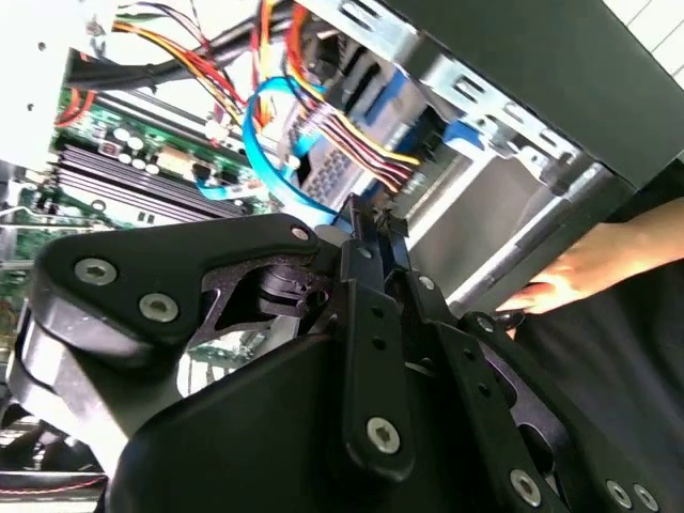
The distance between the lens and the spot at pixel <564, 161> is 183 mm.
The camera sees the spot at pixel <628, 79> at a depth of 152 mm.
As for the spot at pixel <639, 87> and the spot at pixel <92, 217>, the farther away is the spot at pixel <92, 217>.
